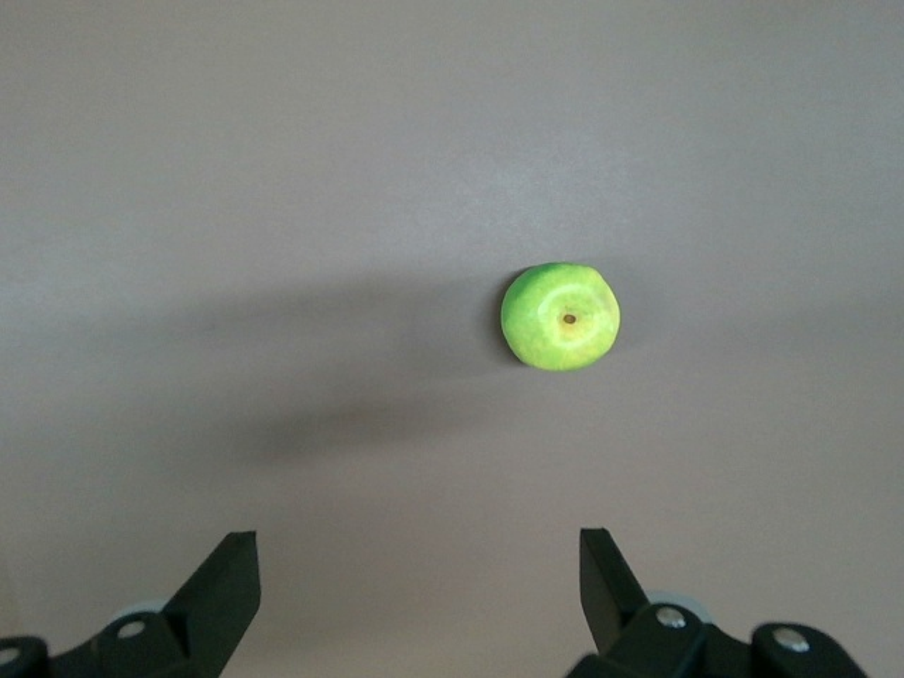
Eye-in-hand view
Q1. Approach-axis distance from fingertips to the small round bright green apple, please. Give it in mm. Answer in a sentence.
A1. The approach-axis offset between the TCP and the small round bright green apple is 214mm.

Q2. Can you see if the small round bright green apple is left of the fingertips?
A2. no

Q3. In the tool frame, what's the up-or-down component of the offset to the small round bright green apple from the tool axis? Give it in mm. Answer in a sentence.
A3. Aligning the fingers with the small round bright green apple, as seen in the wrist camera, takes a vertical move of 54mm up.

